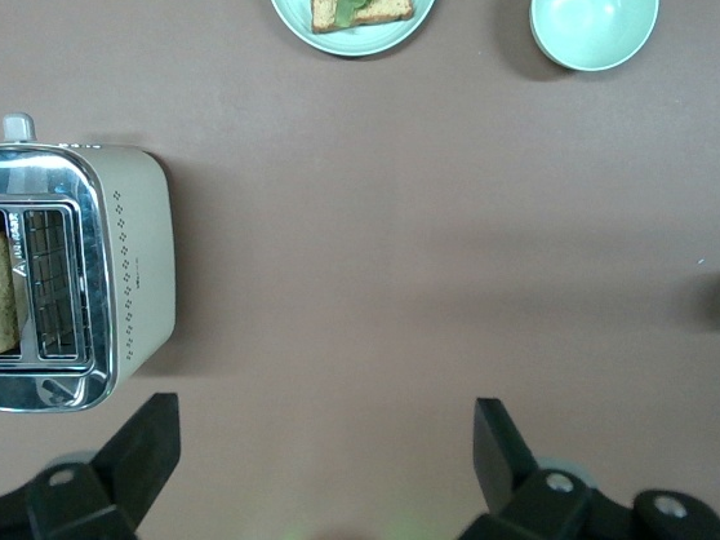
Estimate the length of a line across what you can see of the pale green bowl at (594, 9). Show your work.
Actual span ≈ 13.6 cm
Edges: (530, 4), (658, 4)
Span in the image = 658 - 530 = 128 px
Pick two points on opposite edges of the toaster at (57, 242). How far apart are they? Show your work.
Actual span ≈ 25.0 cm
Edges: (53, 145), (65, 411)
Span in the image = sqrt((65 - 53)^2 + (411 - 145)^2) = 266 px
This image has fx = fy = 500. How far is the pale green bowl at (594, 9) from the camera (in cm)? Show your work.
Distance from the camera = focal length * actual span / span in the image = 500 * 13.6 / 128 = 53.1 cm
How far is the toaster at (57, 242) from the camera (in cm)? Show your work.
Distance from the camera = focal length * actual span / span in the image = 500 * 25.0 / 266 = 47.0 cm
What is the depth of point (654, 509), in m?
0.10
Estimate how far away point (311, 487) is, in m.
0.67
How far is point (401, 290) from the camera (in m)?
0.63
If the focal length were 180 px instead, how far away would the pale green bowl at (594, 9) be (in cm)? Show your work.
Distance from the camera = focal length * actual span / span in the image = 180 * 13.6 / 128 = 19.1 cm
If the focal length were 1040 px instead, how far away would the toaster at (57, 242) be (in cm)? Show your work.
Distance from the camera = focal length * actual span / span in the image = 1040 * 25.0 / 266 = 97.7 cm
